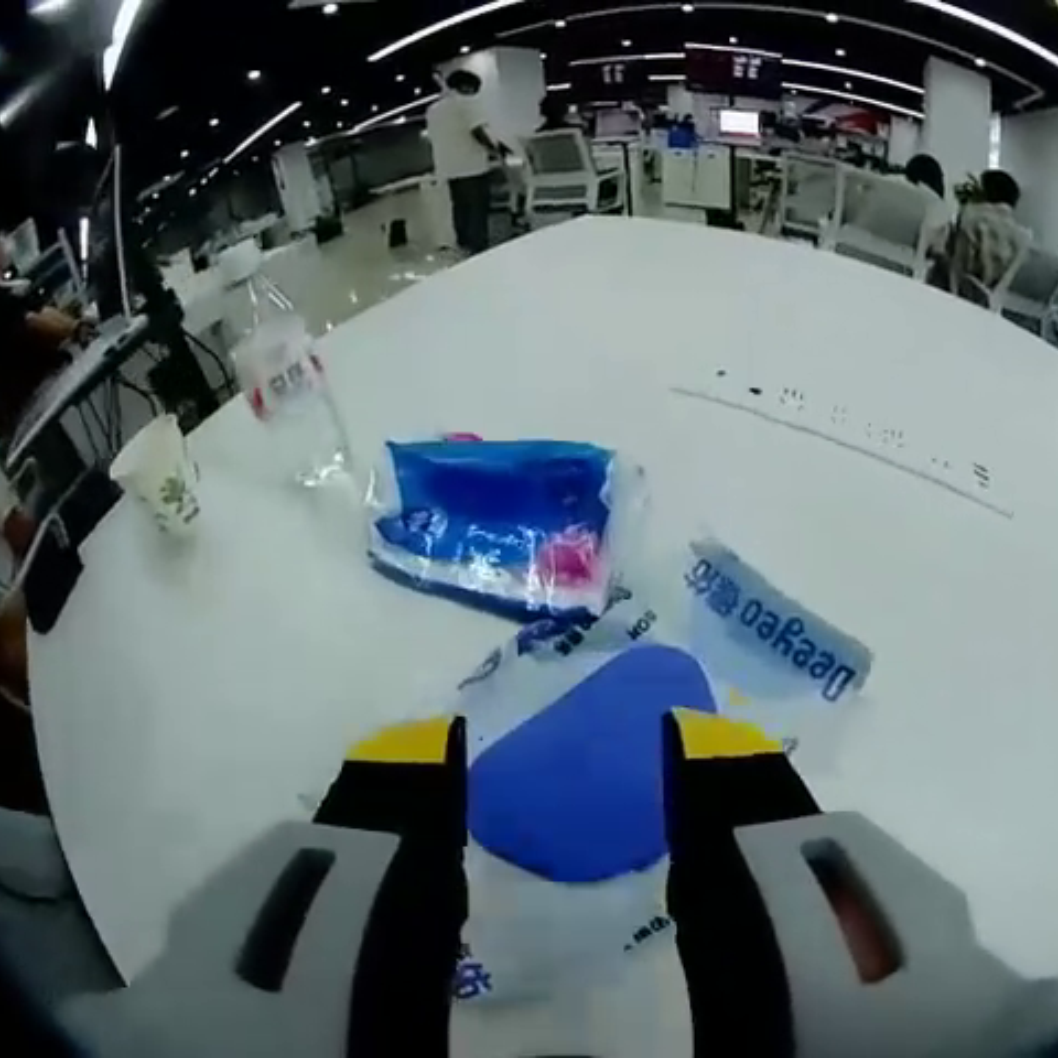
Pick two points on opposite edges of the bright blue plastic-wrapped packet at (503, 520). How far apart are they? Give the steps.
Real span ≈ 8.1 cm
Opposite edges: (501, 611), (505, 441)
Span in pixels = √((505 - 501)² + (611 - 441)²) = 170 px
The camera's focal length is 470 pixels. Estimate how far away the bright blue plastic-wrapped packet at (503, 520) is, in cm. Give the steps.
Depth = focal length · real span / span in pixels = 470 · 8.1 / 170 = 22.4 cm
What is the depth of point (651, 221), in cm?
74.9
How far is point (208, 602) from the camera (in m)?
0.233
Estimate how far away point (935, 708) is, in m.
0.148
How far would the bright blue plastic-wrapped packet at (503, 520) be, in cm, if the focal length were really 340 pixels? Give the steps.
Depth = focal length · real span / span in pixels = 340 · 8.1 / 170 = 16.2 cm
